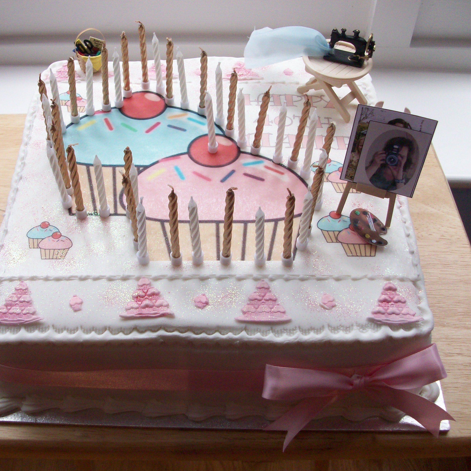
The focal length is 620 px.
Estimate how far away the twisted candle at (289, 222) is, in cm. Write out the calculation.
Opposite edges: (290, 190), (286, 265)
True size ~ 5.0 cm
Size in the image = sqrt((290 - 286)**2 + (265 - 190)**2) = 75 px
Depth = focal length * true size / size in the image = 620 * 5.0 / 75 = 41.3 cm
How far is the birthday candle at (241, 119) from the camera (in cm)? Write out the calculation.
Opposite edges: (241, 90), (241, 149)
True size ~ 4.8 cm
Size in the image = 149 - 90 = 59 px
Depth = focal length * true size / size in the image = 620 * 4.8 / 59 = 50.4 cm
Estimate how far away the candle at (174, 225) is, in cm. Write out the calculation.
Opposite edges: (171, 185), (176, 257)
True size ~ 4.8 cm
Size in the image = sqrt((176 - 171)**2 + (257 - 185)**2) = 72 px
Depth = focal length * true size / size in the image = 620 * 4.8 / 72 = 41.3 cm
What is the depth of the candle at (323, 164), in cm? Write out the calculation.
Opposite edges: (324, 149), (316, 210)
True size ~ 4.5 cm
Size in the image = sqrt((324 - 316)**2 + (210 - 149)**2) = 62 px
Depth = focal length * true size / size in the image = 620 * 4.5 / 62 = 45.0 cm
